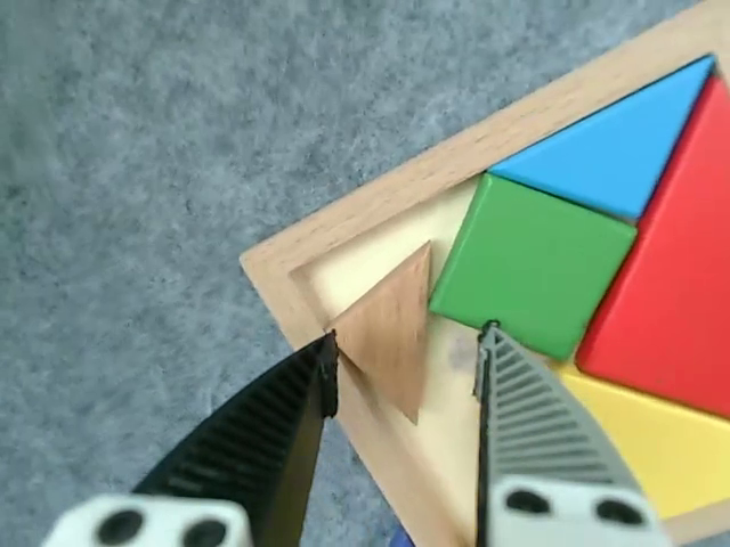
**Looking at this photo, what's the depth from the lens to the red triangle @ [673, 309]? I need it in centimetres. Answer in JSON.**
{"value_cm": 11.7}

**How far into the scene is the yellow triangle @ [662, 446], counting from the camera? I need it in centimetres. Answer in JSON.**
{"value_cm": 12.7}

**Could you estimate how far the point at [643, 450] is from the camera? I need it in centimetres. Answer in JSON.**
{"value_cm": 12.8}

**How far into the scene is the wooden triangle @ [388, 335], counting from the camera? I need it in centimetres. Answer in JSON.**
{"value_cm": 12.8}

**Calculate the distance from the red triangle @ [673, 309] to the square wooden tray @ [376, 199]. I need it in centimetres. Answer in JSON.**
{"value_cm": 7.2}

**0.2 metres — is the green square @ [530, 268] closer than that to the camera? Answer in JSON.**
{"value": true}

